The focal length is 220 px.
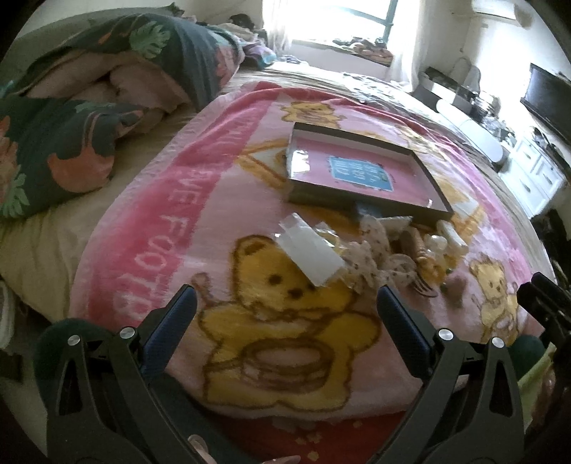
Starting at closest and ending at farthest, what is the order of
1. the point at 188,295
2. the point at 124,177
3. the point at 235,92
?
the point at 188,295 → the point at 124,177 → the point at 235,92

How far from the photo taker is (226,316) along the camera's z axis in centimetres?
19.8

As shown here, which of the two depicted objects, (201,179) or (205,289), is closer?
(205,289)

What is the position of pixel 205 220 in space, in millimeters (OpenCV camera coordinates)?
(-104, -10, 275)

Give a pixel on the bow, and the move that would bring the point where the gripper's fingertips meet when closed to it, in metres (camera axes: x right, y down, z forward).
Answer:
[368, 251], offset (0.081, -0.011, 0.072)

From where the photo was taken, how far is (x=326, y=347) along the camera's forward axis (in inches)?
7.50

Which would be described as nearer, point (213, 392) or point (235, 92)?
point (213, 392)

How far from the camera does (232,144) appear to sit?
0.418 m

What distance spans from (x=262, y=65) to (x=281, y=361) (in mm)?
1407

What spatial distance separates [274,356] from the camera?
0.185m

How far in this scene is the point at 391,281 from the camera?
204mm

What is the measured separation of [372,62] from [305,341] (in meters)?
3.142

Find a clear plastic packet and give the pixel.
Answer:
(311, 252)

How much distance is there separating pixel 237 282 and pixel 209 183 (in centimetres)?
17.8

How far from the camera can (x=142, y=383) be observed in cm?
4.2

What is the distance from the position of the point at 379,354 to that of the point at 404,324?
0.503 ft

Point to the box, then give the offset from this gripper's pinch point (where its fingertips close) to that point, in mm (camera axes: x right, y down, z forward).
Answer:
(361,200), offset (108, -74, 167)

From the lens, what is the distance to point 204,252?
9.52 inches

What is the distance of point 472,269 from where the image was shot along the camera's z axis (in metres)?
0.274

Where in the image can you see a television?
(550, 107)

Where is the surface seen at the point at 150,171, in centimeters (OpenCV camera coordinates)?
(-23.7, -10.0, 32.8)
